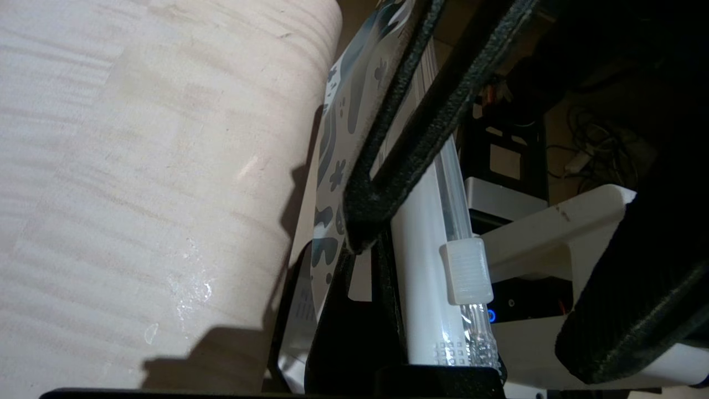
Find the real distance, not the image one, between the surface at x=236, y=362 and the surface at x=57, y=55.
[A] 9.8 cm
[B] 20.3 cm
[C] 2.3 cm
[D] 4.7 cm
B
Find the real distance, not the image one, between the surface at x=216, y=241 and the surface at x=223, y=308.
[A] 14.5 cm
[B] 3.7 cm
[C] 7.4 cm
B
Find the real distance, not the image one, between the surface at x=238, y=131 and the surface at x=549, y=244.
[A] 28.4 cm
[B] 55.0 cm
A
How far does the surface at x=549, y=244 lie from the point of view of this shot?
[A] 32.7 cm
[B] 55.3 cm
[C] 19.4 cm
A
Determine whether the surface at x=57, y=55 is positioned at a distance of less than 10 cm from the camera.
[A] No
[B] Yes
A
